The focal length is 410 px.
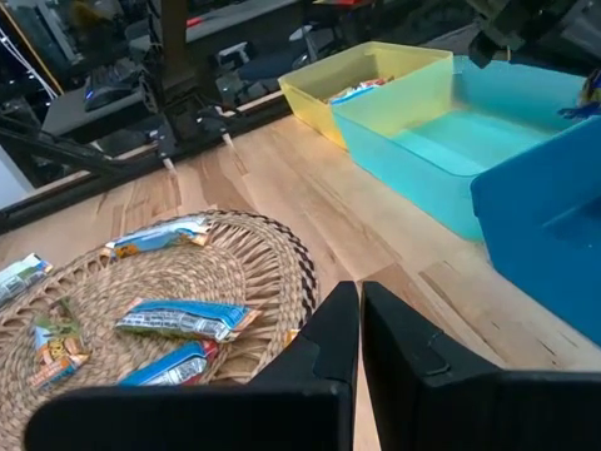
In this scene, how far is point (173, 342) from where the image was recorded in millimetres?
340

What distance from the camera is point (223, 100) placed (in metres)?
0.809

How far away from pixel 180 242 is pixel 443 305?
29.8cm

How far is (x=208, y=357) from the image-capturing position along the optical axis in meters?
0.307

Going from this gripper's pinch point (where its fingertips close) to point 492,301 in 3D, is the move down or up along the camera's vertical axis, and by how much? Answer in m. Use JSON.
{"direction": "down", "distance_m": 0.034}

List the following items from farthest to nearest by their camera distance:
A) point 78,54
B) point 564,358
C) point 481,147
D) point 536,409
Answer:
point 78,54
point 481,147
point 564,358
point 536,409

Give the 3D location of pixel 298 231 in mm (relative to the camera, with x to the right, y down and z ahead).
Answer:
(-1, 6, 426)

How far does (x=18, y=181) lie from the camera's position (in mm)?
2211

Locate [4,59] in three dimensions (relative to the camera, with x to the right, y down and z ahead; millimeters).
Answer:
(-1845, -1036, 2677)

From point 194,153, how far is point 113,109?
0.386m

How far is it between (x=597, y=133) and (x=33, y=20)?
10.536 ft

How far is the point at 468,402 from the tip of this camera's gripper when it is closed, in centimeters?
6.4

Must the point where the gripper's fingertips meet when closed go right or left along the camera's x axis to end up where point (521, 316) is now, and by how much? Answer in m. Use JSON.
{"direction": "right", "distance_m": 0.125}

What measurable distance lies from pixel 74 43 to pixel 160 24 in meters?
2.631

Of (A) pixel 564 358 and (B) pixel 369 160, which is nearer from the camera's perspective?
(A) pixel 564 358

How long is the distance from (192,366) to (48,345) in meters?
0.152

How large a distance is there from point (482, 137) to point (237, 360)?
13.90 inches

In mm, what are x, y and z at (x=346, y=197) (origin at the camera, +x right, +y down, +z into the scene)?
(51, -31, 452)

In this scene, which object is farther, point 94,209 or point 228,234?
point 94,209

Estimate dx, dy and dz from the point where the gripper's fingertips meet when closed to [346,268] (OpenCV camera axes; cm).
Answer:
(2.2, 1.9, 24.7)

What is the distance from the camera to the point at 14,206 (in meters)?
0.718

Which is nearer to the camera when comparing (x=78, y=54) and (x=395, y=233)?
(x=395, y=233)

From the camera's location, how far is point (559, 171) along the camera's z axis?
0.300 m

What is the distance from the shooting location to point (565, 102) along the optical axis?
0.380 meters

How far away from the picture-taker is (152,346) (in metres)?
0.345

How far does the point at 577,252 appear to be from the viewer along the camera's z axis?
0.676ft

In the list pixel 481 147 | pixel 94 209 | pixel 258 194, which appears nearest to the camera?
pixel 481 147
